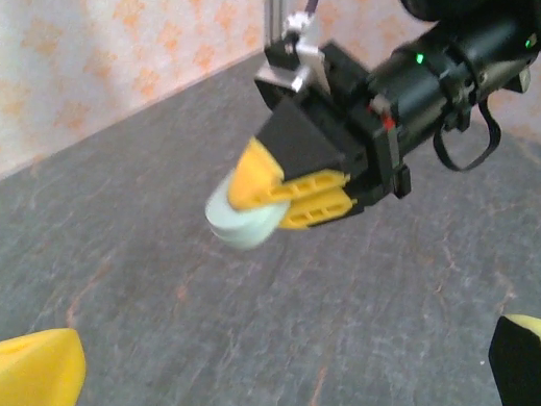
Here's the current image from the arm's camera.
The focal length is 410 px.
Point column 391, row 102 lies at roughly 8 inches from the camera.
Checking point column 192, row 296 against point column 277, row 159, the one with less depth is point column 277, row 159.
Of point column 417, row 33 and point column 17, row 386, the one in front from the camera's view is point column 17, row 386.
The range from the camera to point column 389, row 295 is 18 inches.
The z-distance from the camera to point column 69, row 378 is 4 inches.
